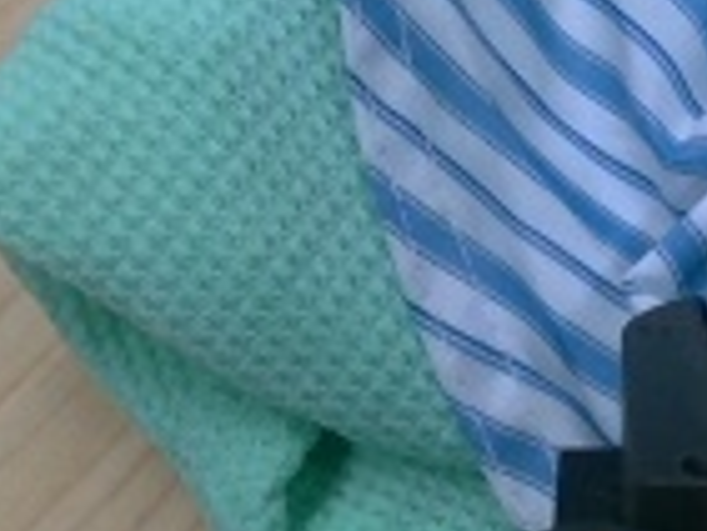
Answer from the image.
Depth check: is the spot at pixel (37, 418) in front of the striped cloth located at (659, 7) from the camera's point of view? Nope.
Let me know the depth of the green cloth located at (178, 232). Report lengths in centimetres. Roughly 11.1 centimetres.
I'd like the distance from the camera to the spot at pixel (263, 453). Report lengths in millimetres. Roughly 108 millimetres.
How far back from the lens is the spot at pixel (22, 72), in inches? Roughly 4.5 inches.
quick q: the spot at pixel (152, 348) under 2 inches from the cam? Nope.
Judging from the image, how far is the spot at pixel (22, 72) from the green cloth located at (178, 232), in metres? Roughly 0.021 metres.
